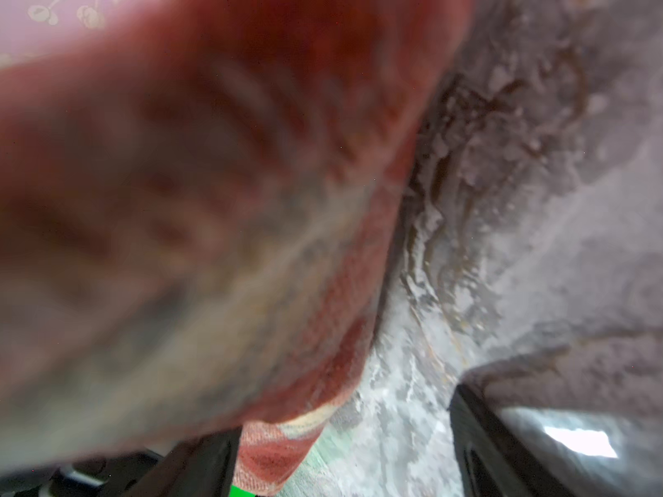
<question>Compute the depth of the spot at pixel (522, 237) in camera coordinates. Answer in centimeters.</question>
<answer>Looks like 6.9 centimeters.</answer>
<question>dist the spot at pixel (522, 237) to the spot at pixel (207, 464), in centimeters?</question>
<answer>9.8 centimeters</answer>
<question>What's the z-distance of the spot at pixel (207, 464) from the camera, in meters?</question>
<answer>Roughly 0.074 meters from the viewpoint.</answer>
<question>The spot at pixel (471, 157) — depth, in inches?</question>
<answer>Maybe 3.0 inches.</answer>
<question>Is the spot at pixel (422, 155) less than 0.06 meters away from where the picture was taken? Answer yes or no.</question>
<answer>no</answer>
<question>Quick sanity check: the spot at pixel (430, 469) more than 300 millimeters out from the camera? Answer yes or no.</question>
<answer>no</answer>
